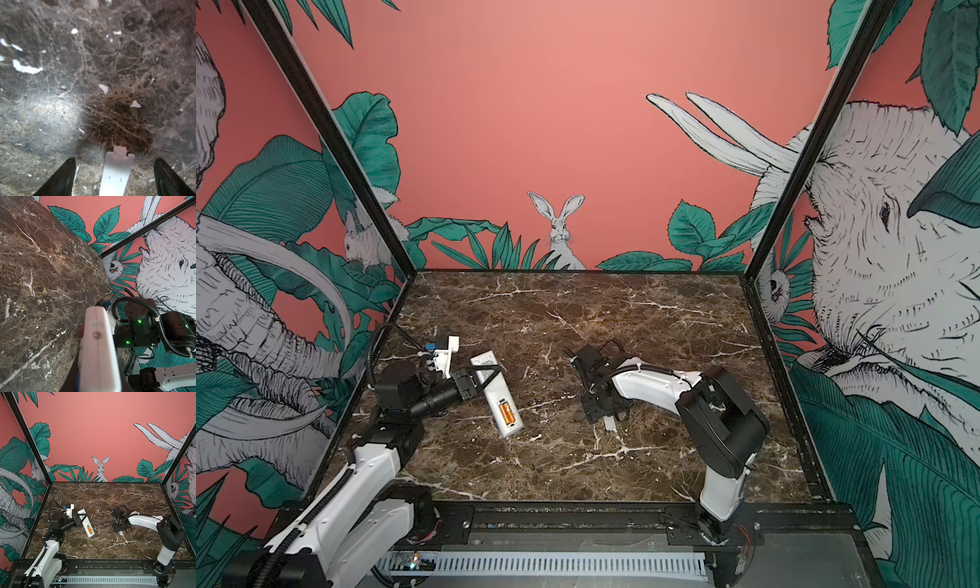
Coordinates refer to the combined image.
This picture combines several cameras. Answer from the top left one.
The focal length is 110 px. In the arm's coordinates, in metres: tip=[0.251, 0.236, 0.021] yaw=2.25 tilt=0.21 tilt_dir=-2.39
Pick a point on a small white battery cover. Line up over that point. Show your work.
Small white battery cover: at (116, 171)
Spot straight below the gripper: (112, 164)
Offset right in the picture ~ 0.003 m
Offset up in the picture ~ -0.009 m
Picture right, in the arm's axes = (cos(yaw), sin(yaw)) = (cos(2.25), sin(2.25)) = (-0.628, 0.778)
Picture up, in the arm's axes = (-sin(yaw), cos(yaw)) = (-0.778, -0.628)
Move = offset right * picture right + offset up * picture up = 0.003 * (-0.628, 0.778) + (-0.009) * (-0.778, -0.628) = (0.005, 0.008) m
Target = tip + move = (0.251, 0.236) + (0.005, 0.008) = (0.256, 0.244) m
Distance to move = sqrt(0.005**2 + 0.008**2) = 0.009 m
Lined up to begin with (within 0.02 m)? 0.009 < 0.02, so yes
